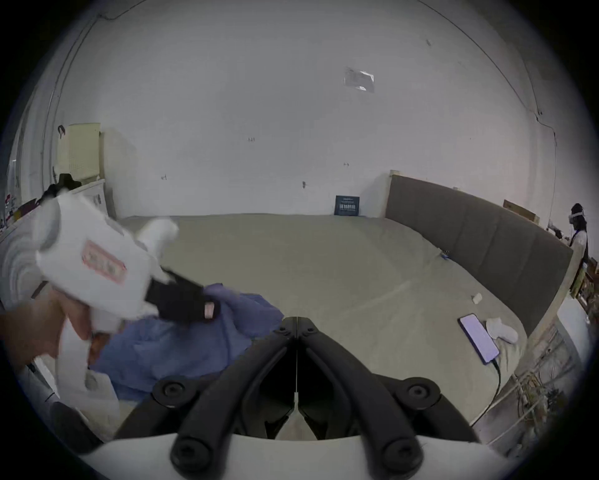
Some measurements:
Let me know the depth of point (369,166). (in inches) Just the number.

43.4

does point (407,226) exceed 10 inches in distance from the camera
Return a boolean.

true

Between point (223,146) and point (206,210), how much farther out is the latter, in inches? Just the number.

5.8

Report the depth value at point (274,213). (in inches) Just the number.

46.0

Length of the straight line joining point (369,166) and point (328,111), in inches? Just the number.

18.2

